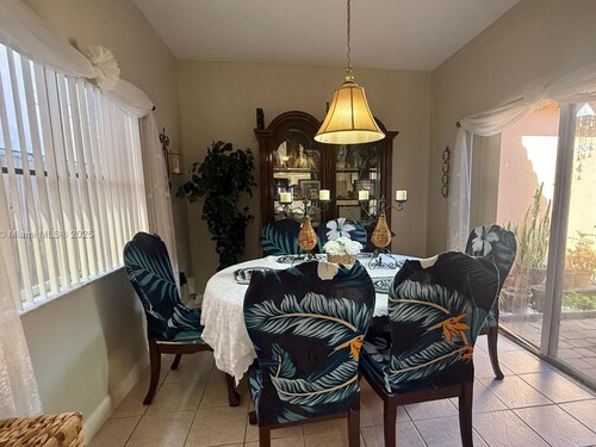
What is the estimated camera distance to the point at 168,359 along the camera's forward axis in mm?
2461

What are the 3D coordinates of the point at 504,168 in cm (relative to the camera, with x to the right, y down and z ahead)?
(178, -47, 259)

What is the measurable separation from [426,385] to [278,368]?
0.63 metres

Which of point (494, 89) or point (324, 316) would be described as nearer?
point (324, 316)

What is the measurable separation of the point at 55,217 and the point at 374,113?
3.13 m

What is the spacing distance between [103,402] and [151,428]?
31 centimetres

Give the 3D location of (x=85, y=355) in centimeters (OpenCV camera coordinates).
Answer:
(-106, 67, 166)

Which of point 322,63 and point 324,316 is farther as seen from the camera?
point 322,63

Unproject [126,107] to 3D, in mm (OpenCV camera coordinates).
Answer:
(-1105, -751, 2199)

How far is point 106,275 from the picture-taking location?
1904mm

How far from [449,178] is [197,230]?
9.02 feet

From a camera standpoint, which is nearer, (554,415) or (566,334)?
(554,415)

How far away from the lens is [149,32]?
2737 mm

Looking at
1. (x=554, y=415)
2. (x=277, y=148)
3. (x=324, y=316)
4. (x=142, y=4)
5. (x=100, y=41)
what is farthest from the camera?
(x=277, y=148)

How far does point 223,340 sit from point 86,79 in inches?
61.6

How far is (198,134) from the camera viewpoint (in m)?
3.53

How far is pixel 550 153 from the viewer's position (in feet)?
7.06

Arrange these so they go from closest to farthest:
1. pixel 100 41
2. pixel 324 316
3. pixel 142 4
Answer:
pixel 324 316
pixel 100 41
pixel 142 4

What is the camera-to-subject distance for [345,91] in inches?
68.5

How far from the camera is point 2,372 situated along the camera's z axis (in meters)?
1.07

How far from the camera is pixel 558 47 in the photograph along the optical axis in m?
1.96

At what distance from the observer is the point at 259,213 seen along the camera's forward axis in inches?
142

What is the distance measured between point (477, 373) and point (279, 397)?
162 cm
